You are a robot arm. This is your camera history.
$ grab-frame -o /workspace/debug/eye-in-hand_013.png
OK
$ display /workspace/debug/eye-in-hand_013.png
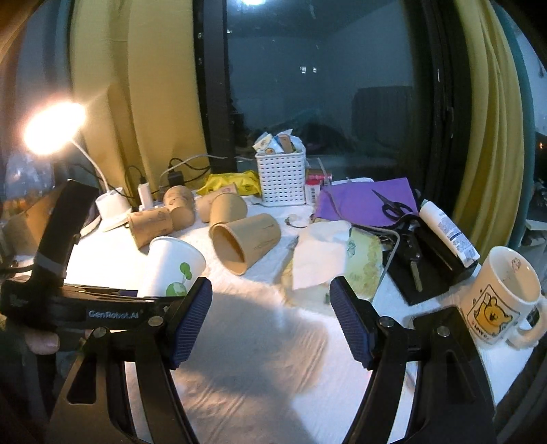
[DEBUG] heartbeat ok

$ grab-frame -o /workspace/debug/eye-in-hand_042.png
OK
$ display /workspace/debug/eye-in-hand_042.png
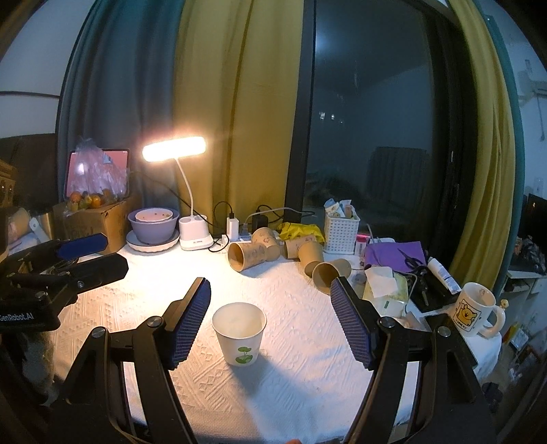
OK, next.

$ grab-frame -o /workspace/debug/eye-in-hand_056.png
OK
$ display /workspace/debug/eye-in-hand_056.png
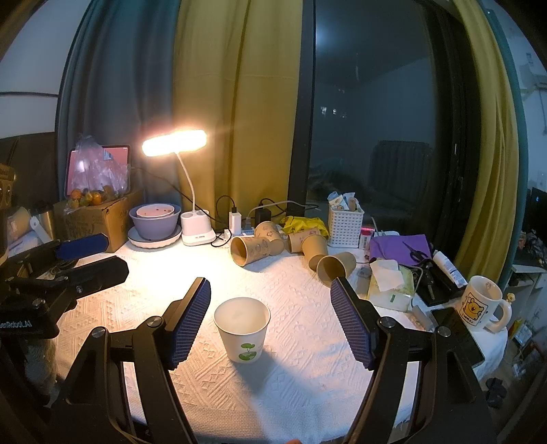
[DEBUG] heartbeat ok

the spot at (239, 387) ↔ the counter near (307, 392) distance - 9.0 cm
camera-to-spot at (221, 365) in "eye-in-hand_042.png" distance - 25.4 cm
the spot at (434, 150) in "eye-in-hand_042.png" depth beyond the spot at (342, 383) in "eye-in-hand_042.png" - 62.0 cm
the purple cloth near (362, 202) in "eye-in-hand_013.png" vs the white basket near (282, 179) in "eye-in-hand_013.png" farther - the white basket
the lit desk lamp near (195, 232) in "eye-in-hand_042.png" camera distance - 62.6 cm
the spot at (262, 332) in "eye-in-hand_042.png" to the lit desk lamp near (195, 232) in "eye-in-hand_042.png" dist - 46.0 cm
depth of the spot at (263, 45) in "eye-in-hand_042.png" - 45.1 cm
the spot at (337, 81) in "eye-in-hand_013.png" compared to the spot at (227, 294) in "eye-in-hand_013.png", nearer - the spot at (227, 294) in "eye-in-hand_013.png"
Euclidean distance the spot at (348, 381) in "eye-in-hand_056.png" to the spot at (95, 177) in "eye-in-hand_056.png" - 77.0 cm
